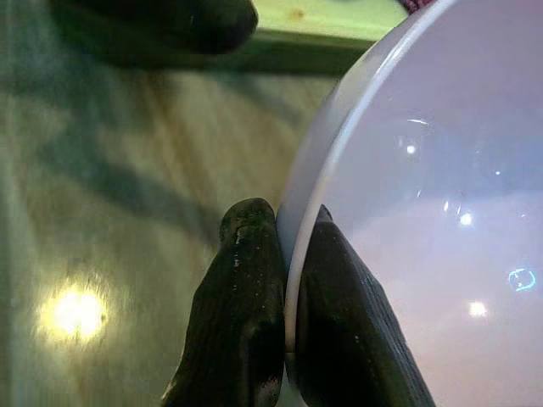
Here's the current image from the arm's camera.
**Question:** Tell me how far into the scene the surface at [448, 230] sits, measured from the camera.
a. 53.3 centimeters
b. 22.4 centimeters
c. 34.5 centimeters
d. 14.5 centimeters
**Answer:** d

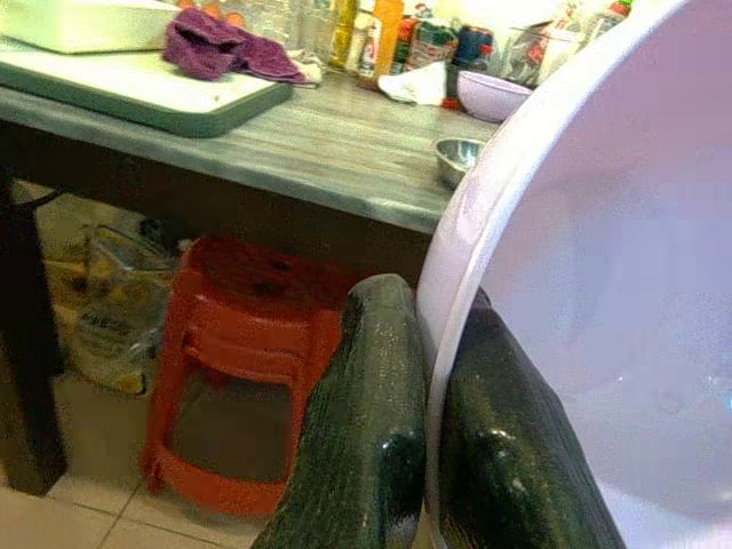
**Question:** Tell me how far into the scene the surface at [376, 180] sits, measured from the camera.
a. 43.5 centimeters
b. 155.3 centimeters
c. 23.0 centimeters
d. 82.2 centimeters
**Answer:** a

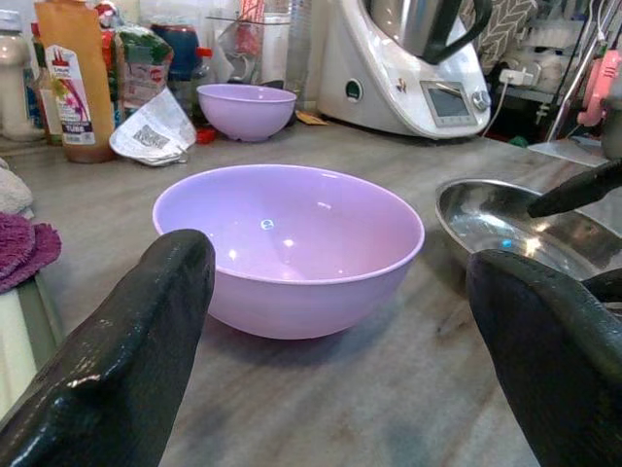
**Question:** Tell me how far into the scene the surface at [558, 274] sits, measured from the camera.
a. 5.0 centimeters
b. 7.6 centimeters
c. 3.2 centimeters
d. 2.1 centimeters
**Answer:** b

